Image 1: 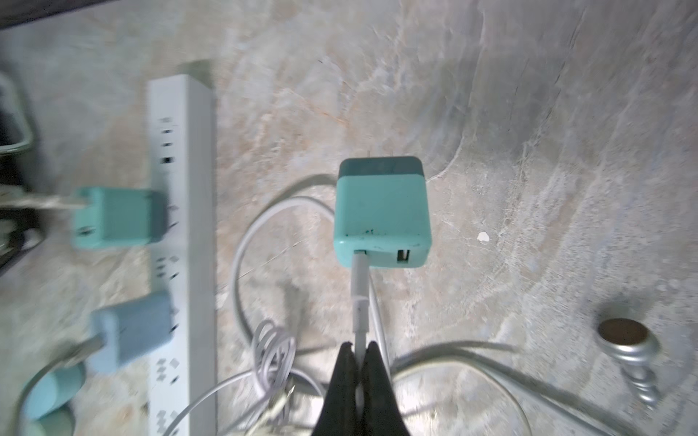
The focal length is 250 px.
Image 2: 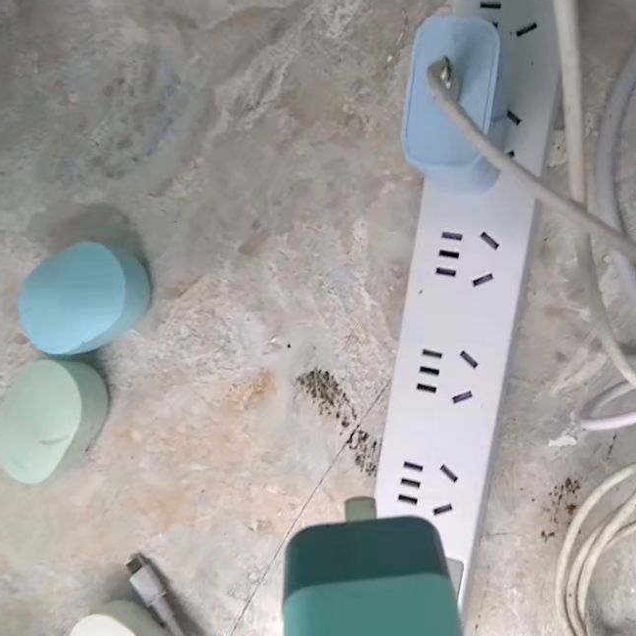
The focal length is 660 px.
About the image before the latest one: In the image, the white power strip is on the left.
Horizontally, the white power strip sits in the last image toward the right.
